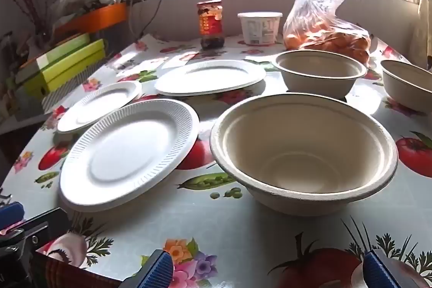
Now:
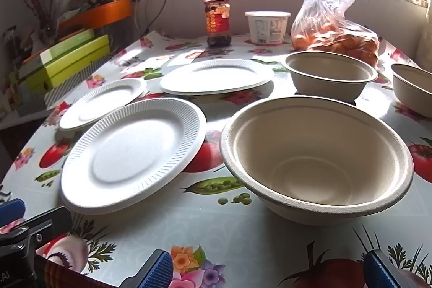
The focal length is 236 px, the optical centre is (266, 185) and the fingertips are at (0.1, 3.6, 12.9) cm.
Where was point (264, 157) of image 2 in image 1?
[255, 153]
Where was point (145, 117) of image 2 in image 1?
[141, 118]
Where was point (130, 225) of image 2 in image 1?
[127, 220]
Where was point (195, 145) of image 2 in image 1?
[188, 143]
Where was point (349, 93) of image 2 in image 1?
[340, 89]
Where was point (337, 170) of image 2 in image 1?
[325, 164]
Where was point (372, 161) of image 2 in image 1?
[359, 153]
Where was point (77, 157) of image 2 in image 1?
[75, 159]
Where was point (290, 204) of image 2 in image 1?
[278, 194]
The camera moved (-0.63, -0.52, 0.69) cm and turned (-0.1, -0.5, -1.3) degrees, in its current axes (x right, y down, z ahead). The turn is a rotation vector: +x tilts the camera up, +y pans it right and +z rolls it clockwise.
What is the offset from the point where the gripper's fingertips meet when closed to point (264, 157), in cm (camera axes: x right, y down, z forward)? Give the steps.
Same point in image 1: (255, 153)
Lens distortion: small
With the camera's turn undone = (255, 153) rotated by (0.1, 0.5, 1.3) degrees = (258, 152)
Disparity in x = 258 - 264 = -6 px, too small to triangulate
Estimated depth ≈ 18.7 cm
Right of the camera = (x - centre x) × depth / focal length = (264 - 266) × 18.7 / 236 = -0.2 cm
Down from the camera = (y - centre y) × depth / focal length = (157 - 185) × 18.7 / 236 = -2.2 cm
From the fingertips = (right, down, depth) - fingertips = (-0.2, -2.2, 18.7) - (0.1, 3.6, 12.9) = (-0.3, -5.8, 5.8) cm
Would the fingertips close on that exact spot? no
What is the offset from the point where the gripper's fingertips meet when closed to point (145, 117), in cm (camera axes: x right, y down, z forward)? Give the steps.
Same point in image 1: (141, 118)
Lens distortion: too large to triangulate
Estimated depth ≈ 25.8 cm
Right of the camera ≈ -15.0 cm
Down from the camera ≈ -8.5 cm
From the fingertips = (right, down, depth) - fingertips = (-15.0, -8.5, 25.8) - (0.1, 3.6, 12.9) = (-15.1, -12.1, 12.9) cm
Would the fingertips close on that exact spot? no
